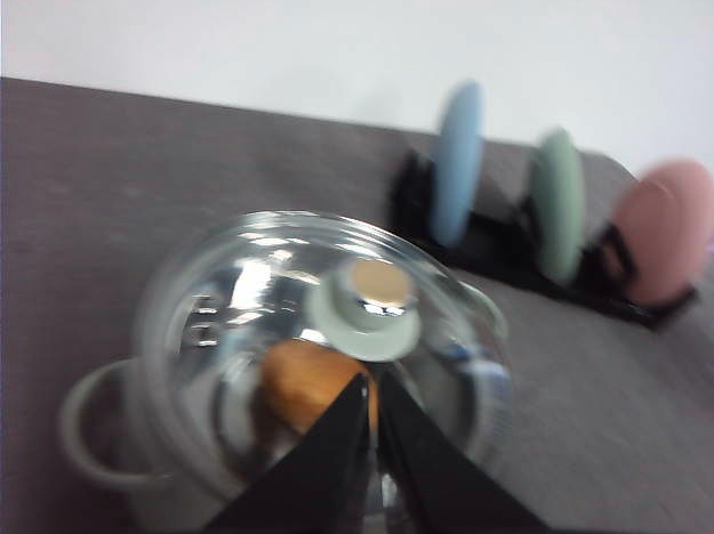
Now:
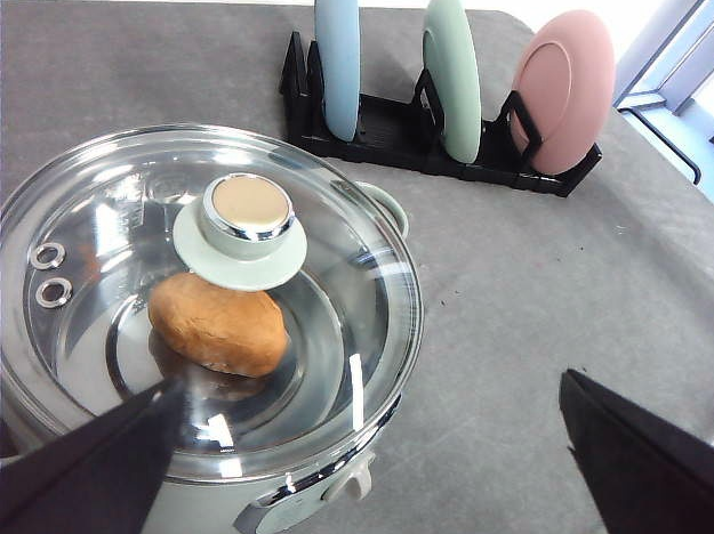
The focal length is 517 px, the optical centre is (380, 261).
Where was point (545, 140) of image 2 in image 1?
[640, 274]
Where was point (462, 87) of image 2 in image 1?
[561, 213]
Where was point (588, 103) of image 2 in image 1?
[686, 243]
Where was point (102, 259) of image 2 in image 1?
[233, 316]
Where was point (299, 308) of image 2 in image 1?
hidden
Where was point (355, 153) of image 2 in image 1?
[454, 260]
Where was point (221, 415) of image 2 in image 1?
hidden
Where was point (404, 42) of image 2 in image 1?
[507, 171]
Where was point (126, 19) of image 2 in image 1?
[274, 127]
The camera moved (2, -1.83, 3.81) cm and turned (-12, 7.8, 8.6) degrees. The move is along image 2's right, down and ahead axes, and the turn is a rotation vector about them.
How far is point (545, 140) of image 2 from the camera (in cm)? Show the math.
Same point in image 1: (640, 274)
Lens distortion: small
Without the rotation = (640, 274) rotated by (12, -7.8, -8.6) degrees = (553, 134)
Parallax in x = 553 - 545 = 8 px, too small to triangulate
Depth ≈ 65.5 cm
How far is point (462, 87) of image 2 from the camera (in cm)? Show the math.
Same point in image 1: (561, 213)
Lens distortion: small
Without the rotation = (561, 213) rotated by (12, -7.8, -8.6) degrees = (474, 82)
Parallax in x = 474 - 462 = 12 px
Pixels from centre = 474 - 380 = 94 px
Depth = (focal length · move right - pixels from centre · move ahead) / parallax = (517 · 2 - 94 · 3.81) / 12 = (1034 - 358.14) / 12 = 675.86 / 12 = 56.3 cm
